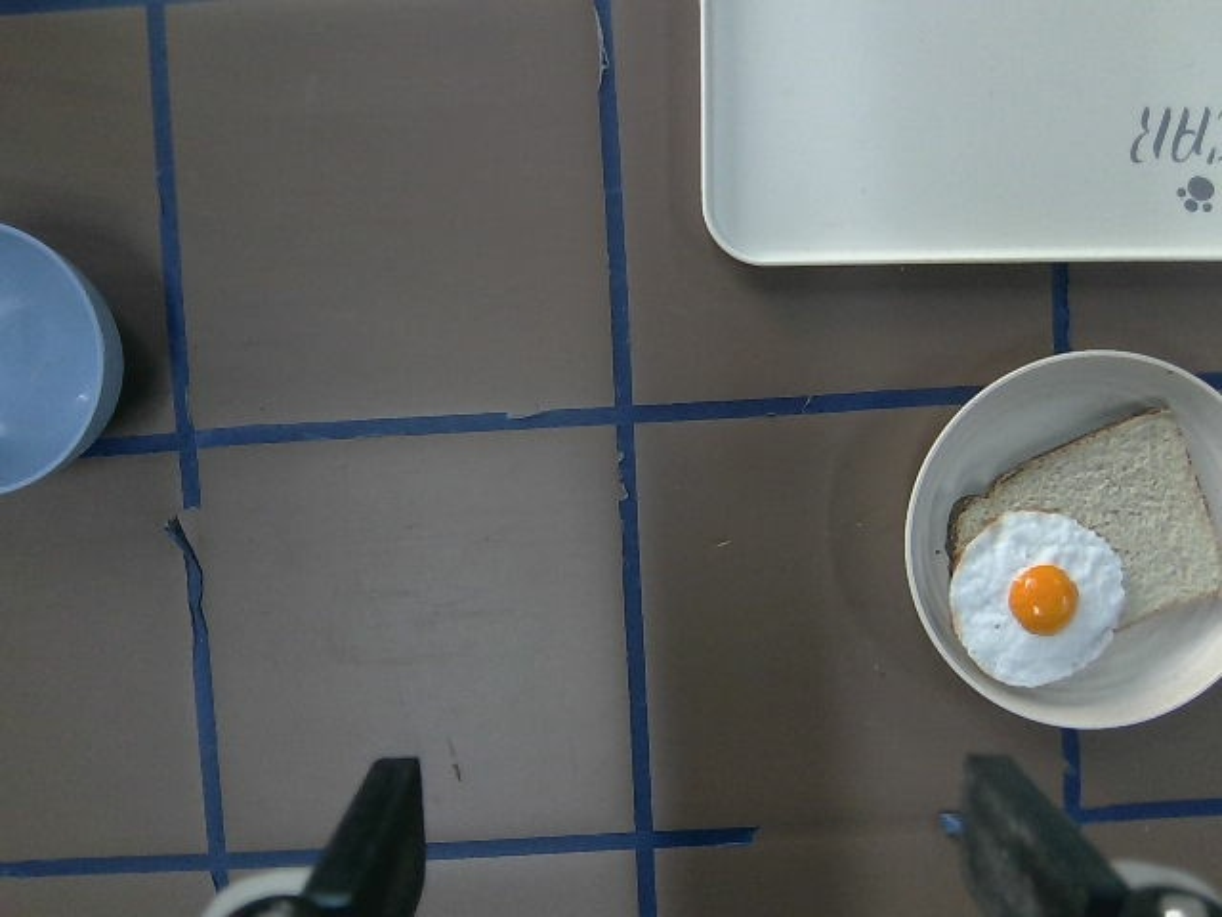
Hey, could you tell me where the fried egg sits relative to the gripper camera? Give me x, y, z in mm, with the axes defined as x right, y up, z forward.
(217, -63, 457)
